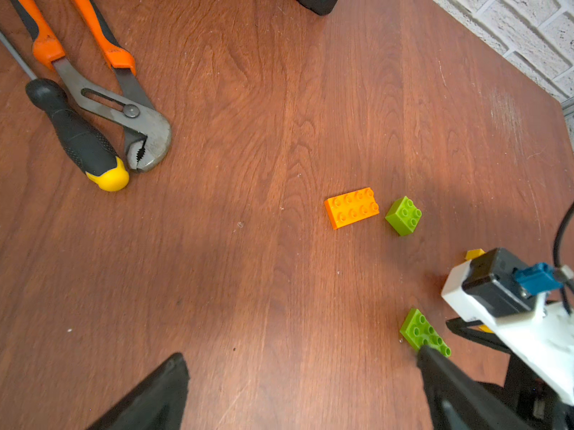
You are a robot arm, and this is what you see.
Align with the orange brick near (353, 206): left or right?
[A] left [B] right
[B] right
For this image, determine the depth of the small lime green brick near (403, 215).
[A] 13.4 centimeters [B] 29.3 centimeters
[B] 29.3 centimeters
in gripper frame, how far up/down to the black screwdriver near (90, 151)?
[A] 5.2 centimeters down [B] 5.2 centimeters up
[B] 5.2 centimeters up
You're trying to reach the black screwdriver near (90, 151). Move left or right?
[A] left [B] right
[A] left
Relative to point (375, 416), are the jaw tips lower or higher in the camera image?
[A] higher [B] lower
[A] higher
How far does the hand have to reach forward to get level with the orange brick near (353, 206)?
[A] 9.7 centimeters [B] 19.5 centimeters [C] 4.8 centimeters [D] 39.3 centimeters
[B] 19.5 centimeters
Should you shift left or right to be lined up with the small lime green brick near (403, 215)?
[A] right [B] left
[A] right
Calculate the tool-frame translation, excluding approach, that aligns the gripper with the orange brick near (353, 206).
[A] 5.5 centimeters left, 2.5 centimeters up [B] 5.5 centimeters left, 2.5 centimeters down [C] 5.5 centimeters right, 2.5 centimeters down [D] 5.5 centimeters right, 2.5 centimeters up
[C] 5.5 centimeters right, 2.5 centimeters down
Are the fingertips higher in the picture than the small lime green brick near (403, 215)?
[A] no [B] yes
[A] no
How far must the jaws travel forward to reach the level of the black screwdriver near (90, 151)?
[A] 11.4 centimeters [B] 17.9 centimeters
[A] 11.4 centimeters
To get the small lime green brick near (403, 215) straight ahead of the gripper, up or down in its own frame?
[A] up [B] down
[B] down
